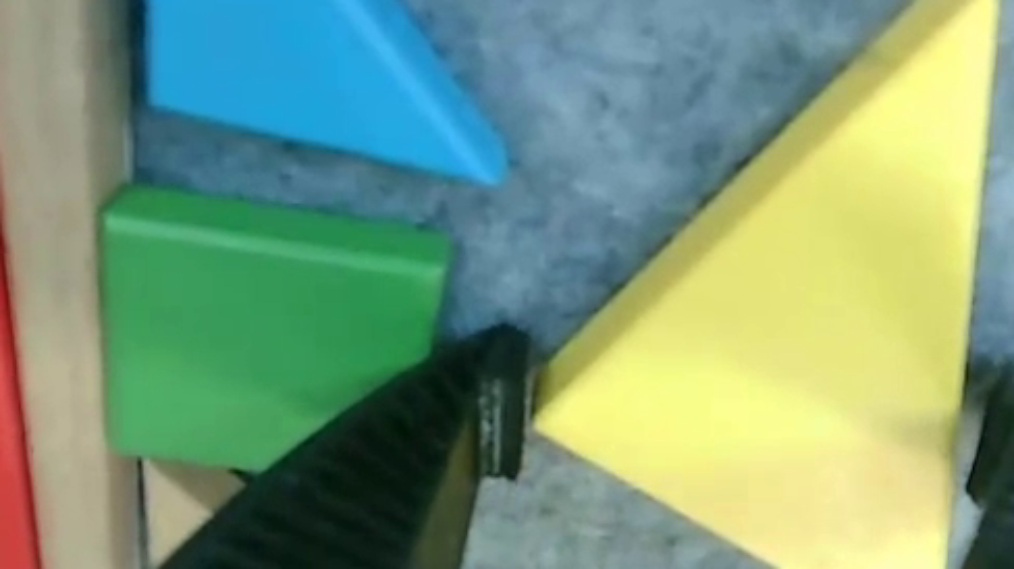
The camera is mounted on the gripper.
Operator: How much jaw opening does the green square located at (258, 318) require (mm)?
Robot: About 34 mm across.
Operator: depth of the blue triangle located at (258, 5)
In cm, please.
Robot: 8.3 cm or so.
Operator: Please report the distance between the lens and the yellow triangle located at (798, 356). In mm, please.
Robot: The yellow triangle located at (798, 356) sits about 100 mm away.
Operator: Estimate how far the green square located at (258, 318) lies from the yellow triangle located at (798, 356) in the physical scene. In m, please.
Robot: Roughly 0.058 m.
